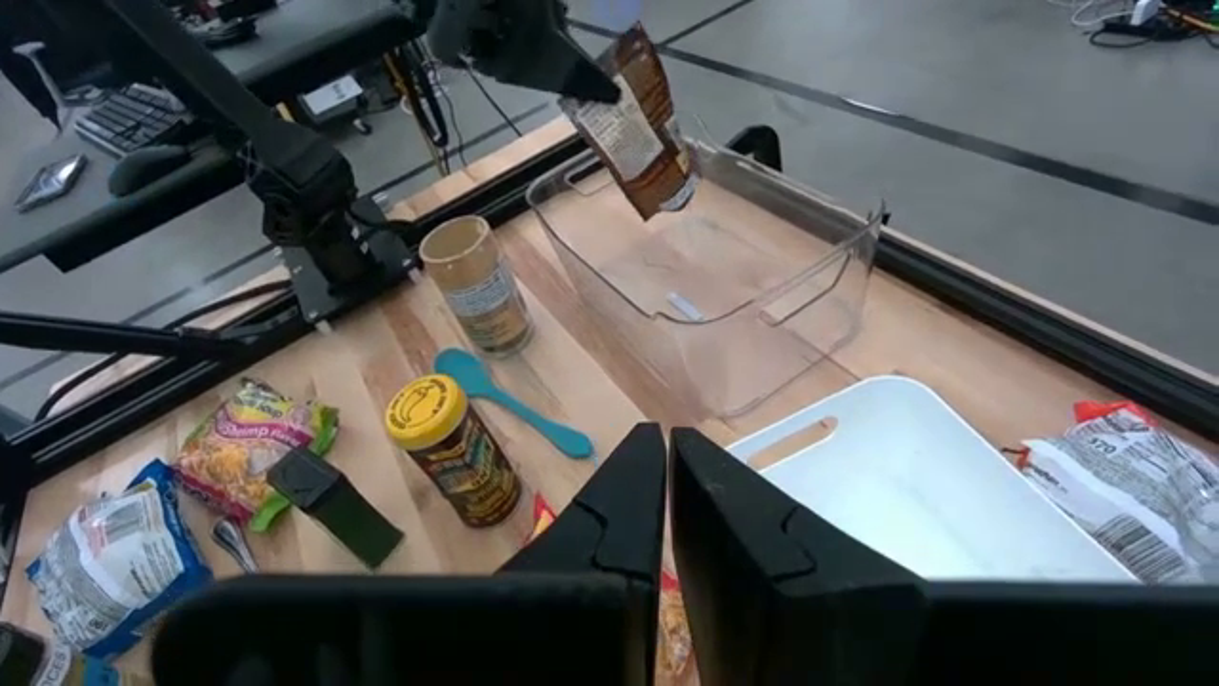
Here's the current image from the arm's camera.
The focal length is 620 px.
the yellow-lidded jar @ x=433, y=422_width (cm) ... 4.4
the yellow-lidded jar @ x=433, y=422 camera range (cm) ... 35.5
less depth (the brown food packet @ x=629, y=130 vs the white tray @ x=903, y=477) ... white tray
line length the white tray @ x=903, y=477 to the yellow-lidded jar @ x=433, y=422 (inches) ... 10.9
